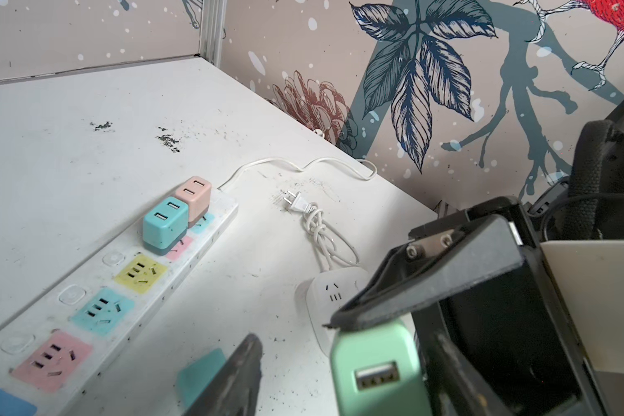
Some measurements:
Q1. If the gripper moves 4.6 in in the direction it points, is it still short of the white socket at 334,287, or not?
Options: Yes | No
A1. Yes

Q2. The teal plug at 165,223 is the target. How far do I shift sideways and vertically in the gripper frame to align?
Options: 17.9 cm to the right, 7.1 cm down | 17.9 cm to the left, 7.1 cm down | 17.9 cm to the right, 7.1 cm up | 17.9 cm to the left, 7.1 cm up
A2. 17.9 cm to the left, 7.1 cm down

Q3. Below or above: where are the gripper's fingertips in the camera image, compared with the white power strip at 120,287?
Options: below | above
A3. below

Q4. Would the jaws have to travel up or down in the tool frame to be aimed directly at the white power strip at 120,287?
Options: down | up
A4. down

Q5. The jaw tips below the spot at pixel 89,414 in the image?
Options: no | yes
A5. no

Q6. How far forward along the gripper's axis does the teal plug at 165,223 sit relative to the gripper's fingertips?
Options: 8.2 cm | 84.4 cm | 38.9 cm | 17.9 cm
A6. 17.9 cm

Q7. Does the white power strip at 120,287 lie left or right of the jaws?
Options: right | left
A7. left

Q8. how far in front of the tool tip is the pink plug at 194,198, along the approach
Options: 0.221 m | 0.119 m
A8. 0.221 m

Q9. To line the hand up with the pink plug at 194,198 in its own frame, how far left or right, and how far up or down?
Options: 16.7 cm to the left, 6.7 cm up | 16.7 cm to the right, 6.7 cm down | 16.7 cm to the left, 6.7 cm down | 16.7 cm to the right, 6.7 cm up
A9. 16.7 cm to the left, 6.7 cm down

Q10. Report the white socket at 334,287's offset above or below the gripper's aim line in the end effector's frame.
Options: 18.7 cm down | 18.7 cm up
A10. 18.7 cm down

